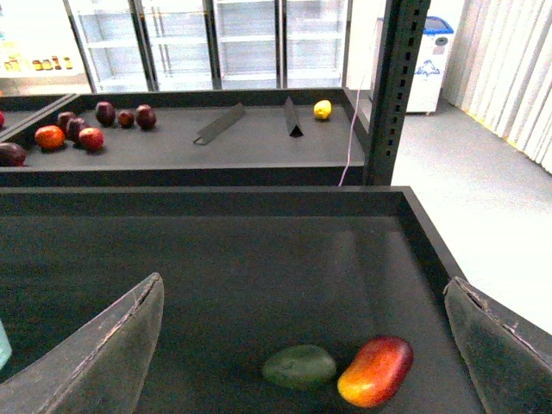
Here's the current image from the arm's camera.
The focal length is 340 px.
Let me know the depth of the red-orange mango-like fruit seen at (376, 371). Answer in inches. Roughly 17.4 in from the viewpoint.
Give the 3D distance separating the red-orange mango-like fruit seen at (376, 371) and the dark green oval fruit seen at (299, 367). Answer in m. ~0.099 m
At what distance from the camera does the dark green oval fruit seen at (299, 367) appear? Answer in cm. 45.3 cm or so.
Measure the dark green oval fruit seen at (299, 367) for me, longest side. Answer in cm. I'd put the dark green oval fruit seen at (299, 367) at 10.1 cm.
